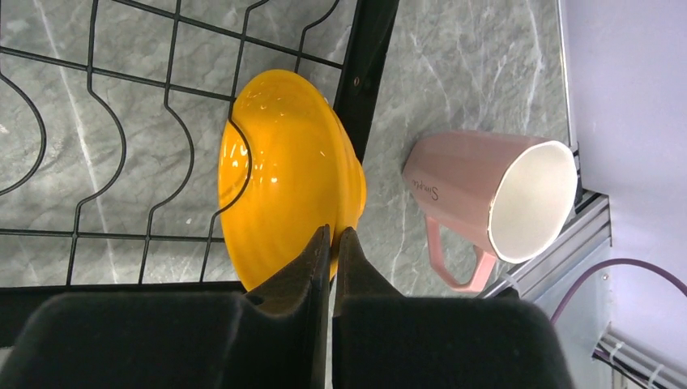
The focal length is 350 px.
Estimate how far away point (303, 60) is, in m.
0.245
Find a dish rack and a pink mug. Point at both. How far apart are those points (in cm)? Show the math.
Dish rack: at (361, 68), depth: about 20.9 cm
Pink mug: at (492, 181), depth: about 21.1 cm
Offset across the image: about 10.4 cm
Depth offset = 21.1 - 20.9 = 0.2 cm
Distance = sqrt(offset across the image^2 + depth offset^2) = sqrt(10.4^2 + 0.2^2) = 10.4 cm
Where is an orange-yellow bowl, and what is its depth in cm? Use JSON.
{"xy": [304, 194], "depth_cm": 19.0}
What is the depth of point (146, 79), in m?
0.209
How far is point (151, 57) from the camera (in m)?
0.207
